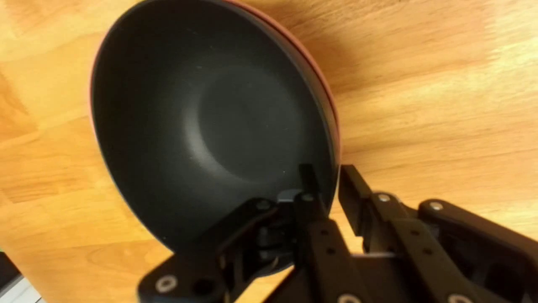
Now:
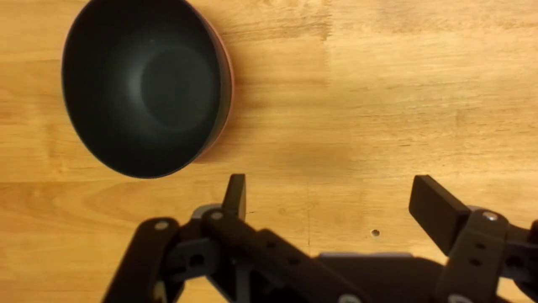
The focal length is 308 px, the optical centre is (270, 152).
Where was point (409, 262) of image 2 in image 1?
on the gripper
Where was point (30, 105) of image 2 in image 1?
[90, 167]
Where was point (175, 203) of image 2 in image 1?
hidden
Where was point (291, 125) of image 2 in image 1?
[427, 137]
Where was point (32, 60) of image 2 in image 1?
[74, 119]
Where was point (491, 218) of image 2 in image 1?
on the gripper
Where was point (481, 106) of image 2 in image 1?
out of view
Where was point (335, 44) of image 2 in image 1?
out of view
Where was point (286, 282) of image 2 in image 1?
on the gripper
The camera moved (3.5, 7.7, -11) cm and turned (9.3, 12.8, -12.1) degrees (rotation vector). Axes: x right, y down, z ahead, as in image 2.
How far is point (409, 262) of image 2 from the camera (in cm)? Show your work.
Same point in image 1: it moves with the camera, so can't triangulate
Estimated depth ≈ 9.3 cm
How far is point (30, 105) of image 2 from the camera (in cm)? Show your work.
Same point in image 1: (90, 167)
Lens distortion: small
With the camera's turn undone = (90, 167) rotated by (-9.3, -12.8, 12.1) degrees = (-26, 171)
Parallax in y = 171 − 105 = 66 px
Pixels from centre = 171 − 152 = 19 px
Depth = (focal length × move down − pixels from centre × move ahead) / parallax = (308 × 7.7 − 19 × (-11)) / 66 = (2371.6 − (-209)) / 66 = 2580.6 / 66 = 39.1 cm
